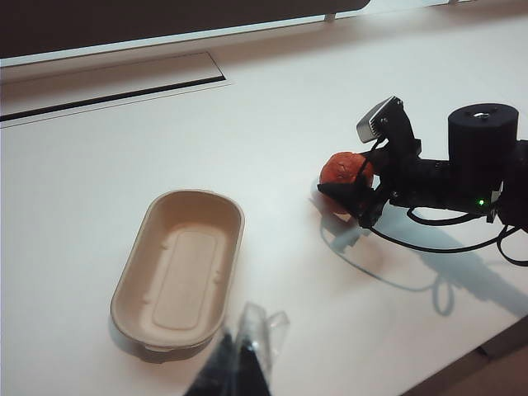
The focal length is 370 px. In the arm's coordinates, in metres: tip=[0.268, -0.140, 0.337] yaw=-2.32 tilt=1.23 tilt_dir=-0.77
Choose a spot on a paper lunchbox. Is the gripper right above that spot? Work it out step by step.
Paper lunchbox: at (180, 272)
Going straight down, the gripper lands: below the picture
Gap right in the picture ≈ -0.078 m
Gap up in the picture ≈ 0.197 m
Picture right, in the arm's axes = (cos(yaw), sin(yaw)) = (cos(-2.32), sin(-2.32)) = (-0.681, -0.732)
Picture up, in the arm's axes = (-sin(yaw), cos(yaw)) = (0.732, -0.681)
Move = gap right × picture right + gap up × picture up = -0.078 × (-0.681, -0.732) + 0.197 × (0.732, -0.681) = (0.197, -0.077) m
Target = tip + move = (0.268, -0.140) + (0.197, -0.077) = (0.465, -0.217) m
Distance to move = √(0.197² + (-0.077)²) = 0.212 m
Lined up (within 0.02 m)? 0.212 ≥ 0.02, so no
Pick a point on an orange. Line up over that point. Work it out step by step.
Orange: at (342, 170)
Going straight down, the gripper lands: below the picture
Gap right in the picture ≈ 0.119 m
Gap up in the picture ≈ 0.323 m
Picture right, in the arm's axes = (cos(yaw), sin(yaw)) = (cos(-2.32), sin(-2.32)) = (-0.681, -0.732)
Picture up, in the arm's axes = (-sin(yaw), cos(yaw)) = (0.732, -0.681)
Move = gap right × picture right + gap up × picture up = 0.119 × (-0.681, -0.732) + 0.323 × (0.732, -0.681) = (0.155, -0.307) m
Target = tip + move = (0.268, -0.140) + (0.155, -0.307) = (0.423, -0.447) m
Distance to move = √(0.155² + (-0.307)²) = 0.344 m
Lined up before moving (within 0.02 m)? 0.344 ≥ 0.02, so no
